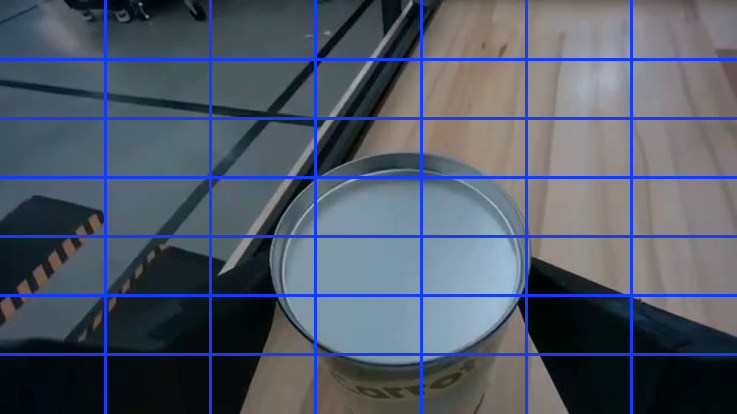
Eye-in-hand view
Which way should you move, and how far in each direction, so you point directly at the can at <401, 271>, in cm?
0.3 centimeters left, 1.2 centimeters up
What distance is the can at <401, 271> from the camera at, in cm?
8.8 centimeters
